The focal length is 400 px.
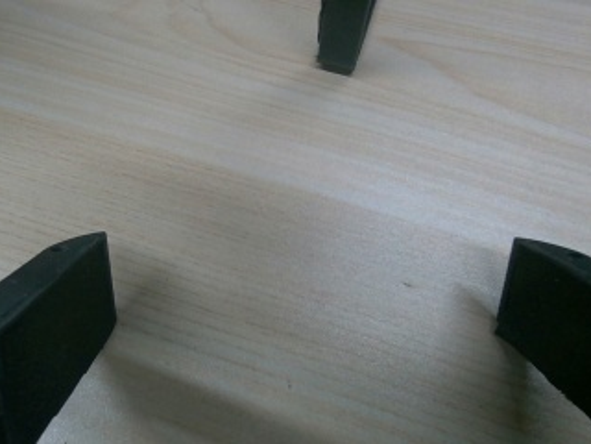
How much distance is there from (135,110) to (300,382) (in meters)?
0.124

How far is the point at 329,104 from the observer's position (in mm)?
172

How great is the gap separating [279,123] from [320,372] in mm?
97

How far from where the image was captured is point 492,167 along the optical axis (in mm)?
163

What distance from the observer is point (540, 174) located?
0.535 feet

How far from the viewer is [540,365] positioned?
0.094m

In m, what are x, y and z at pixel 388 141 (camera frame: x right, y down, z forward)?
(0.037, -0.033, 0.166)

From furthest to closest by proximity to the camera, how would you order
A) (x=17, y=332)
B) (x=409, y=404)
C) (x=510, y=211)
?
1. (x=510, y=211)
2. (x=409, y=404)
3. (x=17, y=332)

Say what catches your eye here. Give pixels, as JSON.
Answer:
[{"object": "black shelf leg", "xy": [344, 32]}]

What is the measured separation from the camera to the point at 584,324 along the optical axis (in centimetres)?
8.3

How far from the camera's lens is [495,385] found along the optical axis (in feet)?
0.412

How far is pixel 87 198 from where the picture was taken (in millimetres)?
142

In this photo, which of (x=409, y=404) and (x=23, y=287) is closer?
(x=23, y=287)

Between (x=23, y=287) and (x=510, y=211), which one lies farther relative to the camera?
(x=510, y=211)

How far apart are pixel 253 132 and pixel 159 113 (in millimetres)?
40

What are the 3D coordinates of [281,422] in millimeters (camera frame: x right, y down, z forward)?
(-4, 58, 115)

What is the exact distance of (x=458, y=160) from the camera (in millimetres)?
164
